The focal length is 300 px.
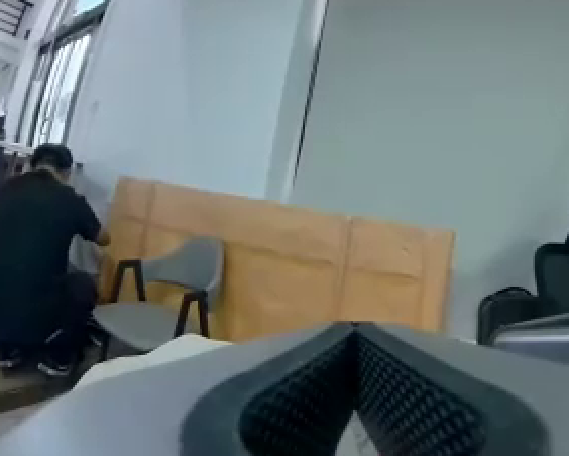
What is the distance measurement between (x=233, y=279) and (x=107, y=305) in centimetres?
58.7

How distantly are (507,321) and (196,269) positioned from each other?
1.398 metres

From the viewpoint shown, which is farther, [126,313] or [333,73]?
[333,73]

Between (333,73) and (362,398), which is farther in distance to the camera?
(333,73)

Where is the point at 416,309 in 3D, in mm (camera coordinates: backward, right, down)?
(-1076, 482, 323)

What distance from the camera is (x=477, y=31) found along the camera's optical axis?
3.509 ft

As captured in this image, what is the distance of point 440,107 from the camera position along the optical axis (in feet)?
3.939

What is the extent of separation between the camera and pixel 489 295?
114.7 centimetres

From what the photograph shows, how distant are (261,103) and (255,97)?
0.195ft

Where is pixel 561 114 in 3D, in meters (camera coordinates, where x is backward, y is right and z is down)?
(-0.918, 1.201, -0.461)

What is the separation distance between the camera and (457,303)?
1.223 meters

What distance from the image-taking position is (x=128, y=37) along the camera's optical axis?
2.200 m

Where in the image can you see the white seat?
[138, 364]

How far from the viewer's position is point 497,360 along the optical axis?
74mm

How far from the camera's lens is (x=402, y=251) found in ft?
3.625

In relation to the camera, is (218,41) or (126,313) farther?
(218,41)

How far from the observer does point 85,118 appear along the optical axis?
97.11 inches

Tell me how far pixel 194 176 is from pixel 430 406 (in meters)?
1.745
